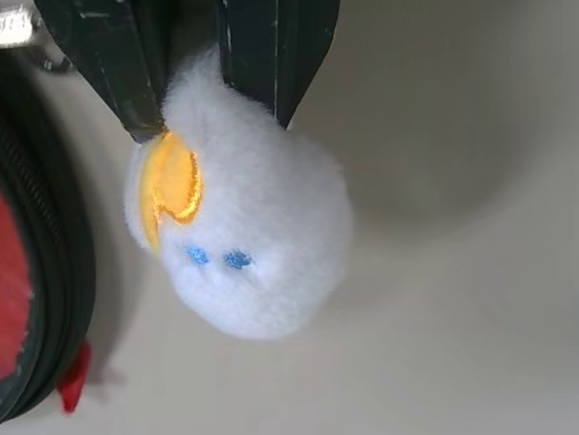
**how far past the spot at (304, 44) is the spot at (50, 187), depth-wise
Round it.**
7 centimetres

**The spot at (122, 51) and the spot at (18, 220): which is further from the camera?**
the spot at (18, 220)

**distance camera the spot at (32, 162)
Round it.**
13 centimetres

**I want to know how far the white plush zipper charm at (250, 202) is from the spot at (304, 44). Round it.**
2 centimetres

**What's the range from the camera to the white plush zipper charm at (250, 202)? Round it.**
7 centimetres

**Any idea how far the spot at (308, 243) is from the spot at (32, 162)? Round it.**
8 centimetres

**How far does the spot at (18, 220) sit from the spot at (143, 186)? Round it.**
6 centimetres

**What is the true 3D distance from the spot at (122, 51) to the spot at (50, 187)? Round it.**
8 centimetres

